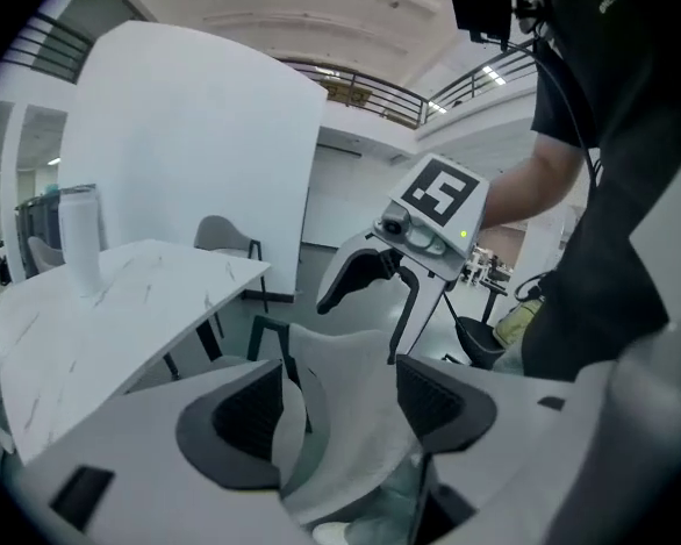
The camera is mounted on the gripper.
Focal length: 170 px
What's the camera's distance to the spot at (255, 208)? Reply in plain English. About 1.37 metres from the camera.
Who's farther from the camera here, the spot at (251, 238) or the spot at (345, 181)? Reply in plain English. I'd go with the spot at (345, 181).
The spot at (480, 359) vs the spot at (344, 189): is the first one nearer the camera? Yes
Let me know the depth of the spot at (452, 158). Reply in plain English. Close to 2.81 metres.
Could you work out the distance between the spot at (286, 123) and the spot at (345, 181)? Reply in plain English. It's about 3.01 metres.
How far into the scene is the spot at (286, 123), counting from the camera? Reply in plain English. I'd estimate 1.16 metres.
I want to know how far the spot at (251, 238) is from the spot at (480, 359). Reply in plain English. Straight line: 1.89 metres.
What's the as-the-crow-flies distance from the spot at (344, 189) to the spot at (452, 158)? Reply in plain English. approx 2.51 metres
